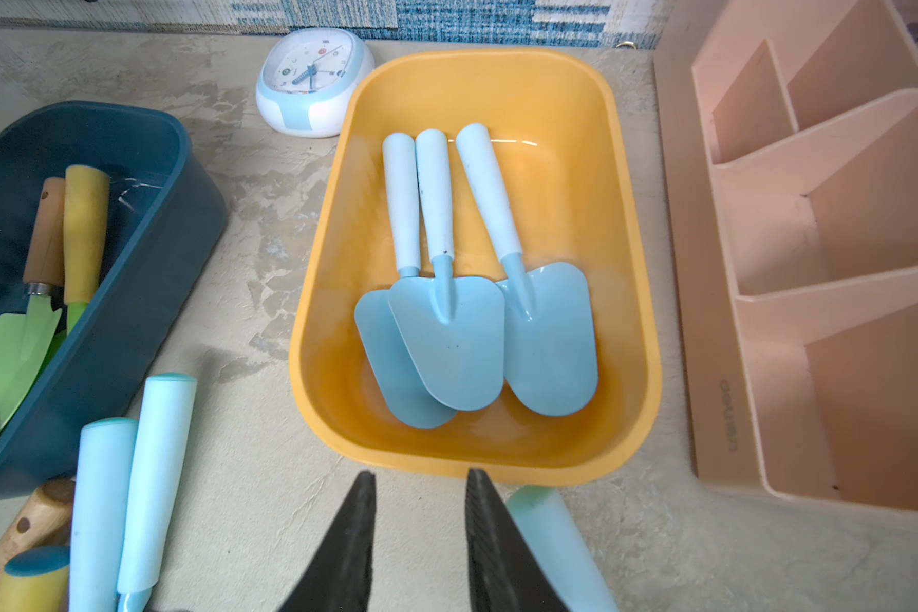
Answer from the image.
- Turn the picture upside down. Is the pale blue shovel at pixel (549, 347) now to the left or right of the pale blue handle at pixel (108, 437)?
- left
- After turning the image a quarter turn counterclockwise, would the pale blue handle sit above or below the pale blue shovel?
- below
